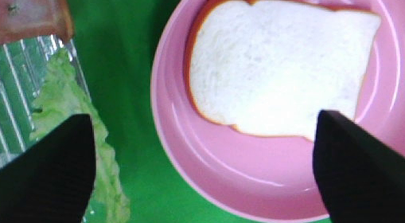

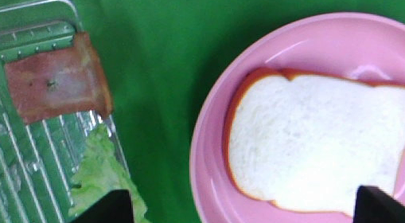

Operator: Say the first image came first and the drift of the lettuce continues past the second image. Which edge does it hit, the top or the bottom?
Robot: The bottom.
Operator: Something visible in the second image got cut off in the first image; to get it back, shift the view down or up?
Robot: Up.
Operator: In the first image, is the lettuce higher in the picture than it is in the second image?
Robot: Yes.
